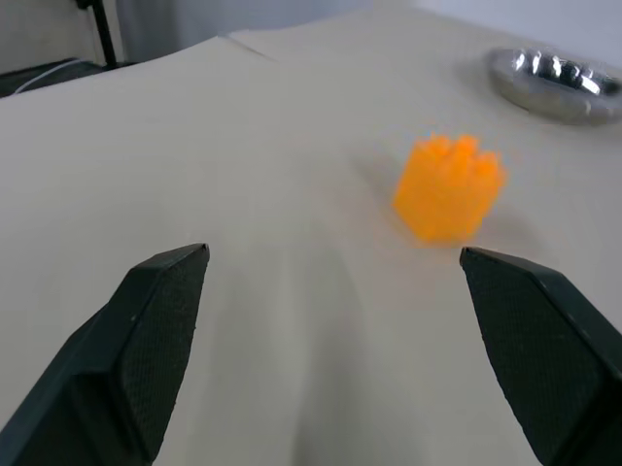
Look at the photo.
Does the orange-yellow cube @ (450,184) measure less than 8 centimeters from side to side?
Yes.

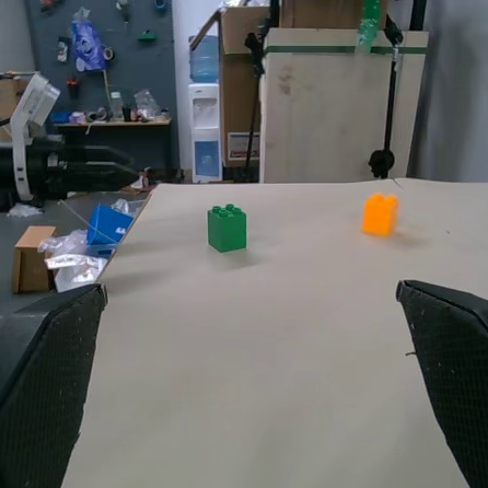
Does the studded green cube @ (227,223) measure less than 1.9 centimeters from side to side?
No.

